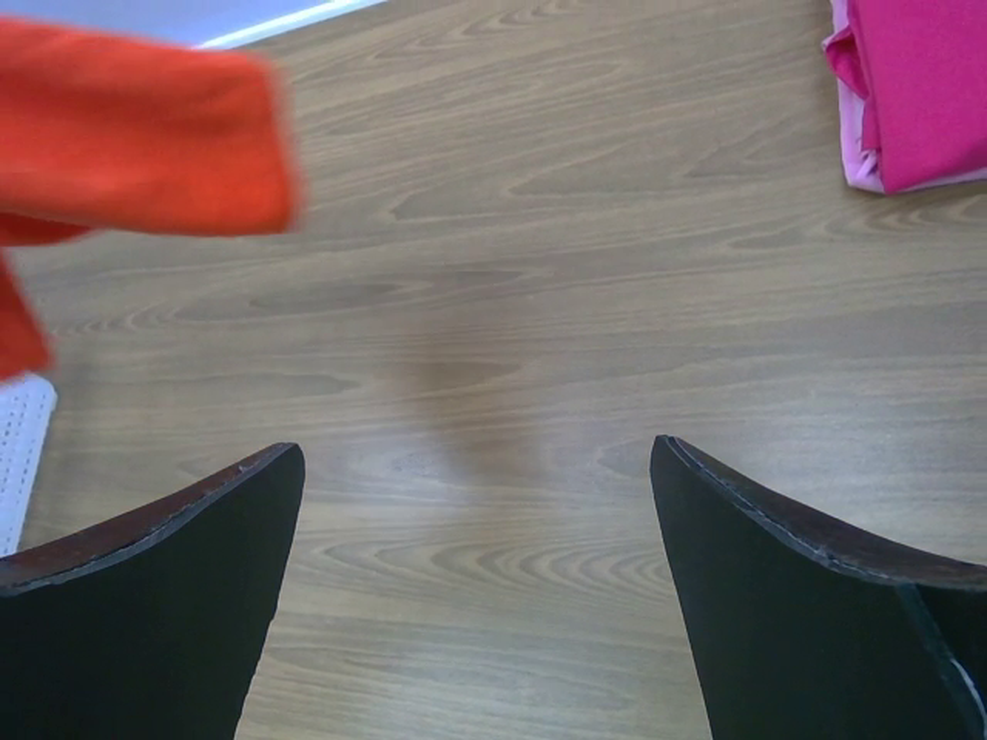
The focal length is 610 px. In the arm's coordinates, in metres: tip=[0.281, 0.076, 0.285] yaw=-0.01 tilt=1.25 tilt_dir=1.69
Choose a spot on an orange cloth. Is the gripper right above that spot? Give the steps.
Orange cloth: at (176, 158)
Where the gripper would land: (648, 536)
Gap right in the image ≈ -0.127 m
Gap up in the image ≈ 0.130 m
Image right, in the arm's axes = (cos(yaw), sin(yaw)) = (cos(-0.01), sin(-0.01)) = (1.000, -0.010)
Image up, in the arm's axes = (-sin(yaw), cos(yaw)) = (0.010, 1.000)
Move = gap right × image right + gap up × image up = -0.127 × (1.000, -0.010) + 0.130 × (0.010, 1.000) = (-0.126, 0.131) m
New position = tip + move = (0.281, 0.076) + (-0.126, 0.131) = (0.155, 0.207) m
Length of the move = √((-0.126)² + 0.131²) = 0.182 m
Lined up (within 0.02 m)? 0.182 ≥ 0.02, so no
